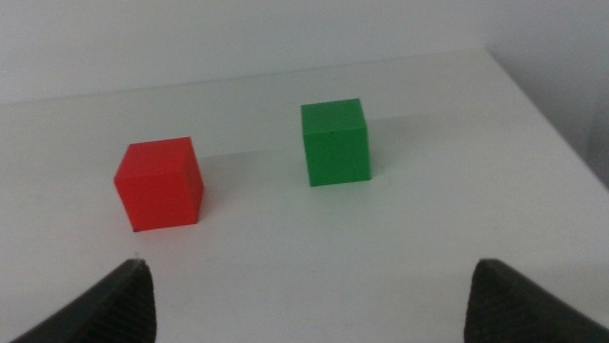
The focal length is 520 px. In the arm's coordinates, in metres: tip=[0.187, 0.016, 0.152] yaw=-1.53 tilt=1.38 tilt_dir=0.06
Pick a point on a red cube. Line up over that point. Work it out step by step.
Red cube: at (158, 178)
Going straight down, the gripper lands: below the picture
Offset right in the picture ~ -0.110 m
Offset up in the picture ~ 0.224 m
Picture right, in the arm's axes = (cos(yaw), sin(yaw)) = (cos(-1.53), sin(-1.53)) = (0.041, -0.999)
Picture up, in the arm's axes = (-sin(yaw), cos(yaw)) = (0.999, 0.041)
Move = offset right * picture right + offset up * picture up = -0.110 * (0.041, -0.999) + 0.224 * (0.999, 0.041) = (0.219, 0.119) m
Target = tip + move = (0.187, 0.016) + (0.219, 0.119) = (0.406, 0.135) m
Distance to move = sqrt(0.219**2 + 0.119**2) = 0.249 m
Lined up before the move (within 0.02 m)? 0.249 >= 0.02, so no
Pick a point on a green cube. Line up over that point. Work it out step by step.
Green cube: at (333, 120)
Going straight down, the gripper lands: below the picture
Offset right in the picture ~ 0.019 m
Offset up in the picture ~ 0.268 m
Picture right, in the arm's axes = (cos(yaw), sin(yaw)) = (cos(-1.53), sin(-1.53)) = (0.041, -0.999)
Picture up, in the arm's axes = (-sin(yaw), cos(yaw)) = (0.999, 0.041)
Move = offset right * picture right + offset up * picture up = 0.019 * (0.041, -0.999) + 0.268 * (0.999, 0.041) = (0.269, -0.008) m
Target = tip + move = (0.187, 0.016) + (0.269, -0.008) = (0.456, 0.008) m
Distance to move = sqrt(0.269**2 + (-0.008)**2) = 0.269 m
Lined up before the move (within 0.02 m)? 0.269 >= 0.02, so no
